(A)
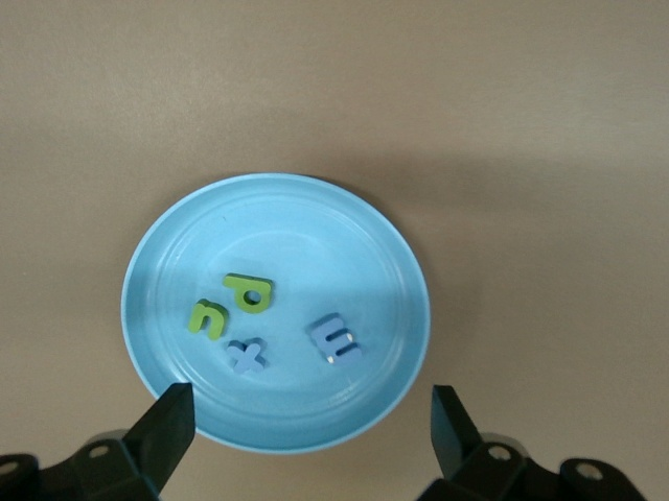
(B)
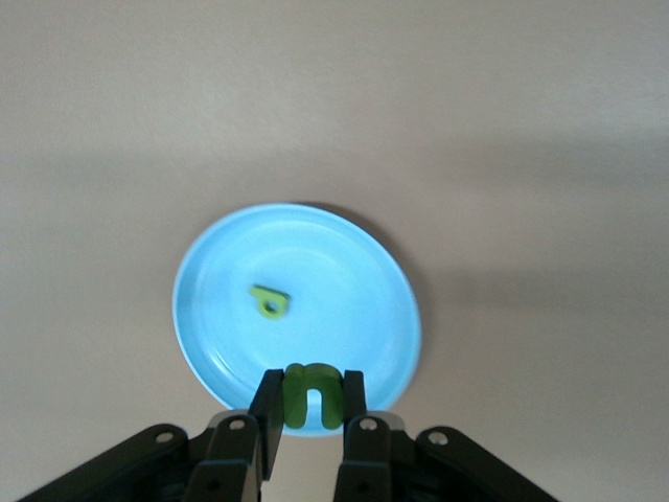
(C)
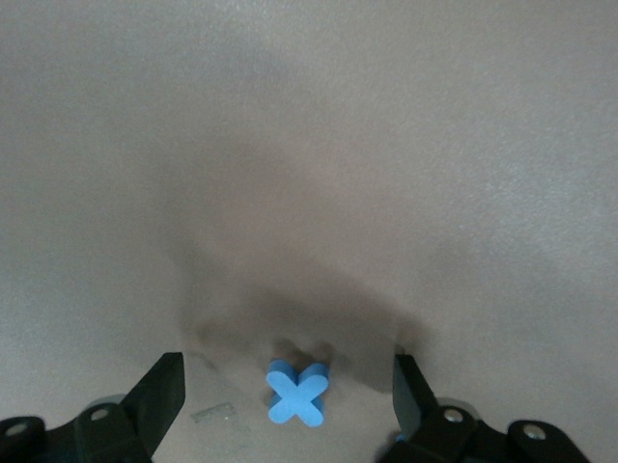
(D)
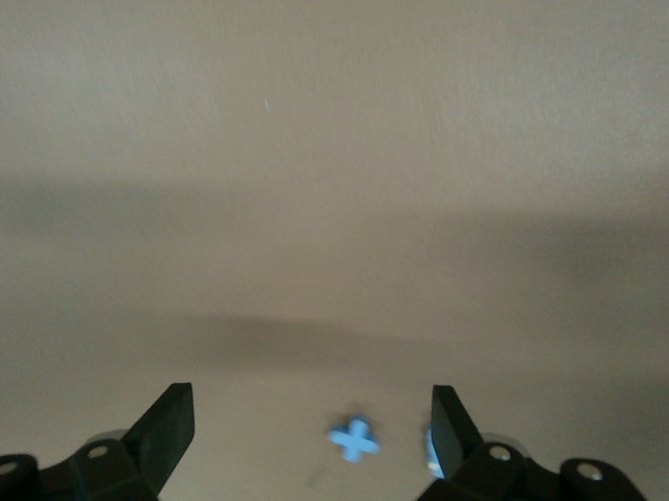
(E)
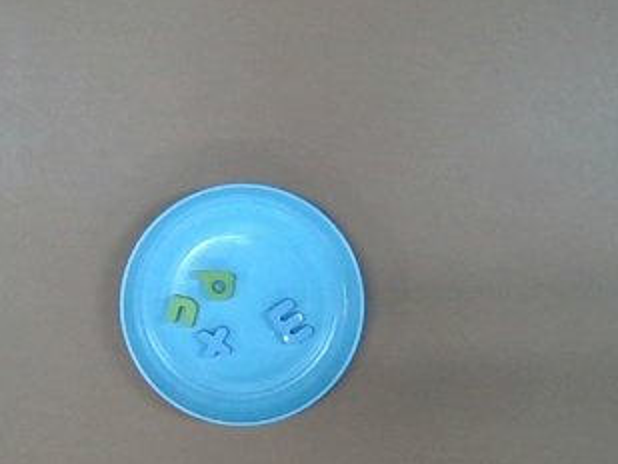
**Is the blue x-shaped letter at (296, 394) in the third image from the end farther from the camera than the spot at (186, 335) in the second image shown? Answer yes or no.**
no

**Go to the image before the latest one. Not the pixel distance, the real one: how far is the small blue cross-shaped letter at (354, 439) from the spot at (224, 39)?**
23.7 cm

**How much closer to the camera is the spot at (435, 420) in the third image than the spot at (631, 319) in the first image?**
19.5 cm

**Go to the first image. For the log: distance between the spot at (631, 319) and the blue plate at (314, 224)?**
24.6 cm

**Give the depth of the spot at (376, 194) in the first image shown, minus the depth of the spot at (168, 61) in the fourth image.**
6.4 cm

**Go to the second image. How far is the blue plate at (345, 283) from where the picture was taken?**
32.3 cm

